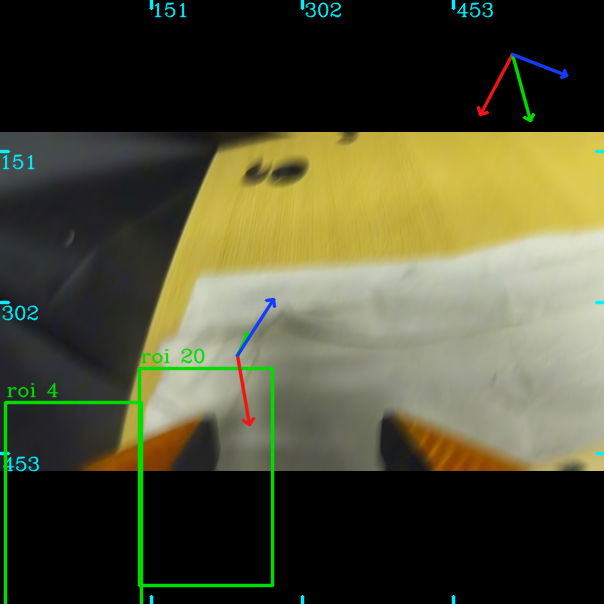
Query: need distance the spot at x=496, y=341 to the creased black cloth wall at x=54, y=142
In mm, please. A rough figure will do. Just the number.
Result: 677
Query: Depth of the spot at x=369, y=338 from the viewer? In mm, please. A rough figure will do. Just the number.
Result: 261
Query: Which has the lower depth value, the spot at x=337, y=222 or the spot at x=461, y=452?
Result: spot at x=461, y=452
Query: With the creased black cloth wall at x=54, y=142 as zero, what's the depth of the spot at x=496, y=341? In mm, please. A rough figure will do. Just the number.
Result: -186
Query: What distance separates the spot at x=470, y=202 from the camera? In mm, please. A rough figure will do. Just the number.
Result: 348
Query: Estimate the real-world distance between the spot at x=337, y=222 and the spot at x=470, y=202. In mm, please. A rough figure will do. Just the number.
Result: 158
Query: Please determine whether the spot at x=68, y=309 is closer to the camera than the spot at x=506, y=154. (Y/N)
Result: N.
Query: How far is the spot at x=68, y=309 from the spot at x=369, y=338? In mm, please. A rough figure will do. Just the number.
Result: 536
